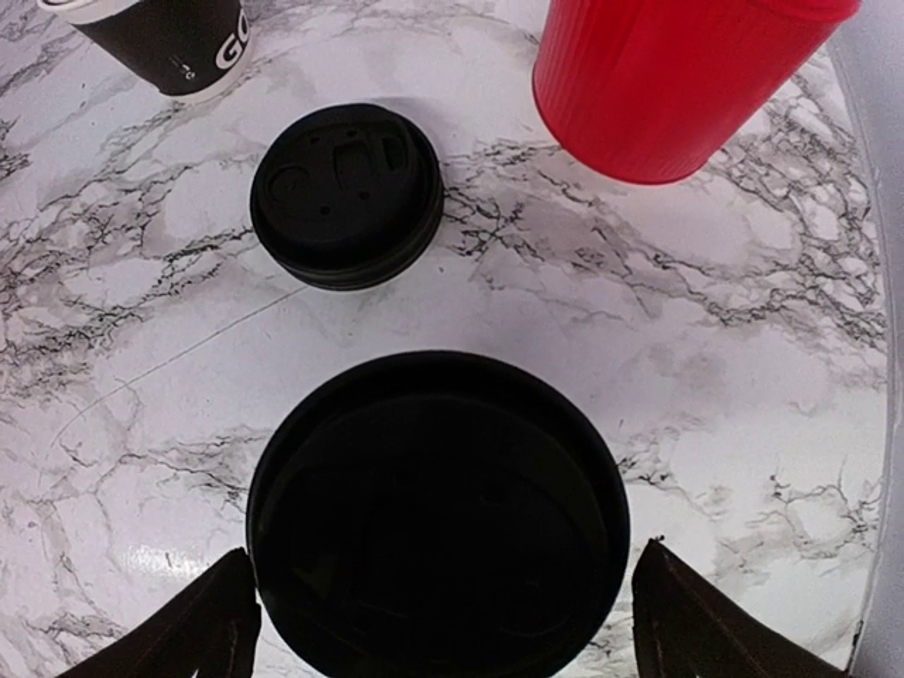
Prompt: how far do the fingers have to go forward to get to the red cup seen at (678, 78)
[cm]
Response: 9.7

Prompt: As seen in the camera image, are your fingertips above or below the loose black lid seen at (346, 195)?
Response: below

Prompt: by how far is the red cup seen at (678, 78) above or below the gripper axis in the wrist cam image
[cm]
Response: up by 10.6

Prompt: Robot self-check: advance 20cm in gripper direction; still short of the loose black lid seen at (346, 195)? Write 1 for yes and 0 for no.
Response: 0

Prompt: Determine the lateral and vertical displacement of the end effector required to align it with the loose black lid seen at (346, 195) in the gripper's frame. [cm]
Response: left by 3.9, up by 5.5

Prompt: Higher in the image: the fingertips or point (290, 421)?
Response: point (290, 421)

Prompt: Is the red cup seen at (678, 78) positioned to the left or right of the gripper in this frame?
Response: right

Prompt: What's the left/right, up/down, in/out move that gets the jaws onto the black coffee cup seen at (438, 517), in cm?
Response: left by 0.1, up by 1.7, forward by 0.3

